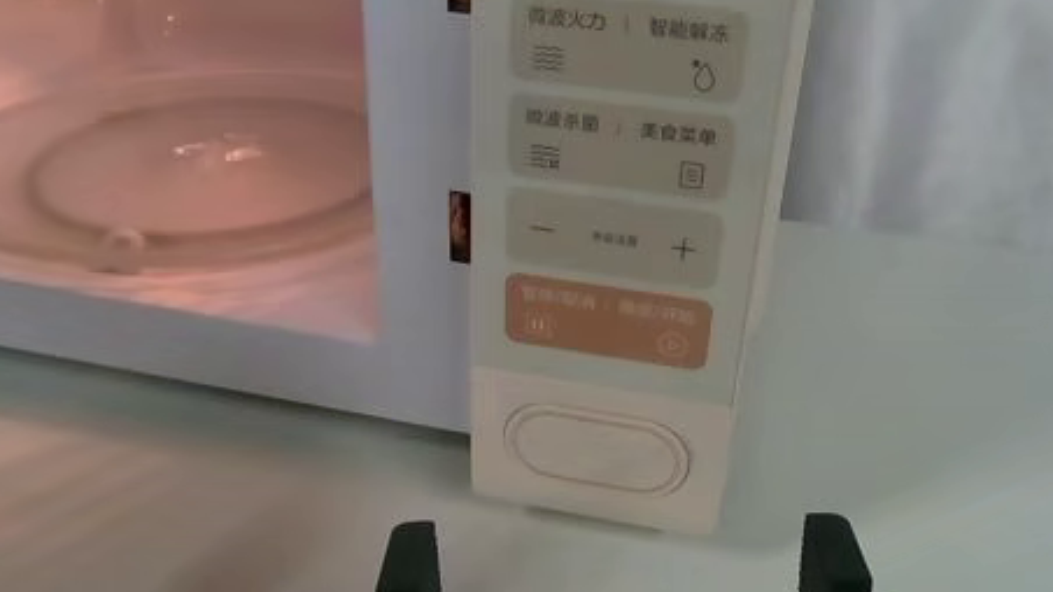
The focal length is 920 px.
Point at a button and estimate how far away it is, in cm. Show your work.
Pixel: (595, 448)
Edges: (507, 433), (688, 466)
Span in the image = √((688 - 507)² + (466 - 433)²) = 184 px
Real span ≈ 5.7 cm
Distance = focal length · real span / span in the image = 920 · 5.7 / 184 = 28.5 cm
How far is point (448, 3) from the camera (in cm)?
24.5
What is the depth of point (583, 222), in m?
0.248
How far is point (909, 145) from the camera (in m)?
0.594
